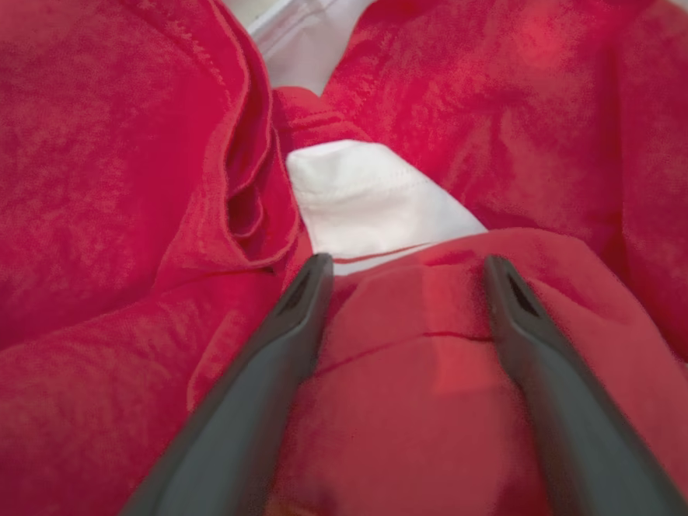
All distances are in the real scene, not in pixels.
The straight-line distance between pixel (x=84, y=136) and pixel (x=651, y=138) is 16.5 cm.
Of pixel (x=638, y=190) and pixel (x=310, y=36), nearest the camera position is pixel (x=638, y=190).
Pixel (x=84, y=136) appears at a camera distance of 11.3 cm.
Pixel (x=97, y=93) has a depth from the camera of 11.0 cm.
